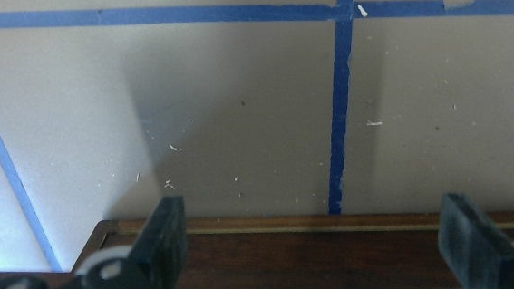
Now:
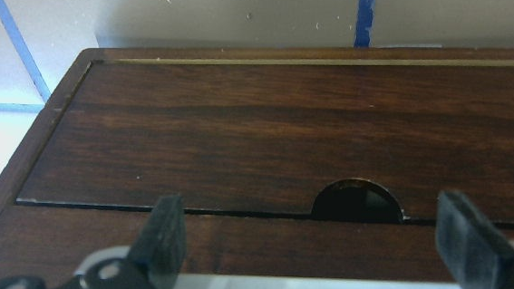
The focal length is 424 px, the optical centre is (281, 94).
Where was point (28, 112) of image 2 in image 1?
hidden
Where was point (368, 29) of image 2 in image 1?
[339, 202]
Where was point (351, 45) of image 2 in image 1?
[325, 214]
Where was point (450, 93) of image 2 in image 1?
[408, 263]
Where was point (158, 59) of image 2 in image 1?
hidden
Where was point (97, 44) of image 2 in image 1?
[110, 219]
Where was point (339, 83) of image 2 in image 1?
[318, 256]
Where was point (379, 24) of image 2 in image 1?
[347, 199]
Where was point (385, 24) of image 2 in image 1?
[352, 199]
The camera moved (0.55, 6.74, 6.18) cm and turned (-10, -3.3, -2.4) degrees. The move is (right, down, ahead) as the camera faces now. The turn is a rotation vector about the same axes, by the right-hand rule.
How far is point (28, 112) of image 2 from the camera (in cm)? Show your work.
Match in image 1: hidden, so can't triangulate
Estimated depth ≈ 34.2 cm
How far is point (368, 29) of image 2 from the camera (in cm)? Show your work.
Match in image 1: (339, 202)
Lens distortion: small
Corrected for the turn = (339, 202) rotated by (10, 3.3, 2.4) degrees = (359, 129)
Parallax in y = 129 - 29 = 100 px
Pixels from centre = 129 - 94 = 35 px
Depth = (focal length × move down - pixels from centre × move ahead) / parallax = (424 × 6.74 - 35 × 6.18) / 100 = (2857.76 - 216.3) / 100 = 2641.46 / 100 = 26.4 cm
